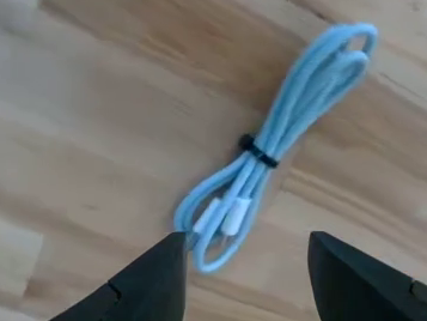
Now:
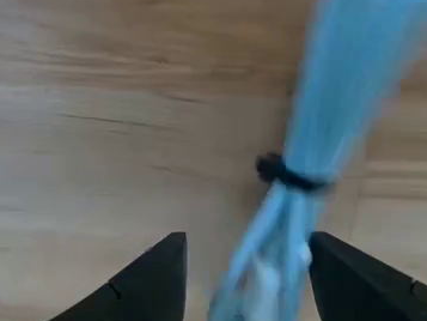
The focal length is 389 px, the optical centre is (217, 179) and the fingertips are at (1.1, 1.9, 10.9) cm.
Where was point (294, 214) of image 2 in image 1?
[246, 179]
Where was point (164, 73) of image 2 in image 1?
[200, 74]
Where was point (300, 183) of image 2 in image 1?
[261, 158]
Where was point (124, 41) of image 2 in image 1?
[186, 46]
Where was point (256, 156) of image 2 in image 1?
[235, 136]
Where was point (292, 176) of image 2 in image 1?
[258, 151]
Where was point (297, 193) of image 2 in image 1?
[257, 163]
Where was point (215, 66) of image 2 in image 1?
[230, 81]
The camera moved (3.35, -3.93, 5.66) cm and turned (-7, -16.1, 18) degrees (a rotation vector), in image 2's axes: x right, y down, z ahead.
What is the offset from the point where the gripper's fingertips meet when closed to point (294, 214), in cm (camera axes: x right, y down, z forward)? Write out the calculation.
Match in image 1: (246, 179)
Lens distortion: small
Without the rotation = (246, 179) rotated by (7, 16.1, -18) degrees = (351, 103)
Disparity in y = 103 − 214 = -111 px
Pixels from centre = 103 − 179 = -76 px
Depth = (focal length × move down − pixels from centre × move ahead) ÷ disparity = (389 × (-3.93) − (-76) × 5.66) ÷ (-111) = (-1528.77 − (-430.16)) ÷ (-111) = -1098.61 ÷ (-111) = 9.9 cm
Right of the camera = (x − centre x) × depth ÷ focal length = (294 − 217) × 9.9 ÷ 389 = 2.0 cm
Down from the camera = (y − centre y) × depth ÷ focal length = (214 − 179) × 9.9 ÷ 389 = 0.9 cm
Offset = (right, down, depth) − fingertips = (2.0, 0.9, 9.9) − (1.1, 1.9, 10.9) = (0.9, -1.0, -1.0) cm
If I closed now, would that point be between the fingertips? maybe
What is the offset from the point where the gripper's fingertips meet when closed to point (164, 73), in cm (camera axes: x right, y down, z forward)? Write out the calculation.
Match in image 1: (200, 74)
Lens distortion: small
Without the rotation = (200, 74) rotated by (7, 16.1, -18) degrees = (269, 13)
Disparity in x = 269 − 164 = 105 px
Pixels from centre = 269 − 217 = 52 px
Depth = (focal length × move right − pixels from centre × move ahead) ÷ disparity = (389 × 3.35 − 52 × 5.66) ÷ 105 = (1303.15 − 294.32) ÷ 105 = 1008.83 ÷ 105 = 9.6 cm
Right of the camera = (x − centre x) × depth ÷ focal length = (164 − 217) × 9.6 ÷ 389 = -1.3 cm
Down from the camera = (y − centre y) × depth ÷ focal length = (73 − 179) × 9.6 ÷ 389 = -2.6 cm
Offset = (right, down, depth) − fingertips = (-1.3, -2.6, 9.6) − (1.1, 1.9, 10.9) = (-2.4, -4.5, -1.3) cm
If I closed now, would that point be between the fingertips? no
